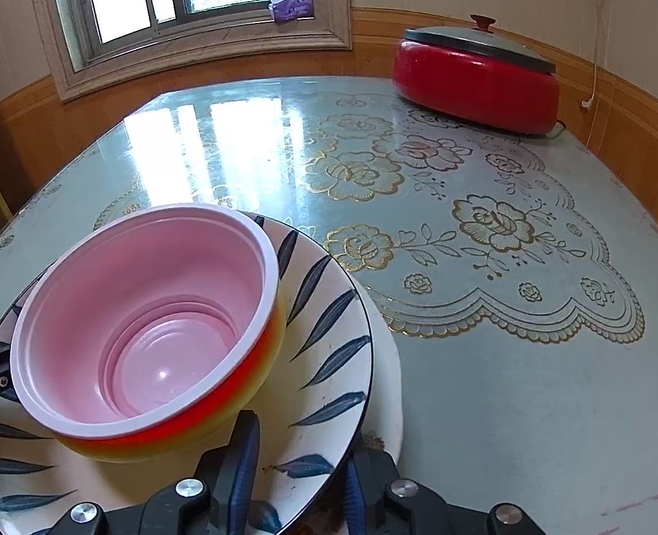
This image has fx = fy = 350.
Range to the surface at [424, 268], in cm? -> 26.2 centimetres
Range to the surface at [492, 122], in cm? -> 50.0 centimetres
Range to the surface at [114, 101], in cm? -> 133.7 centimetres
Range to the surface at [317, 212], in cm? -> 31.5 centimetres
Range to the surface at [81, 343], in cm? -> 13.1 centimetres
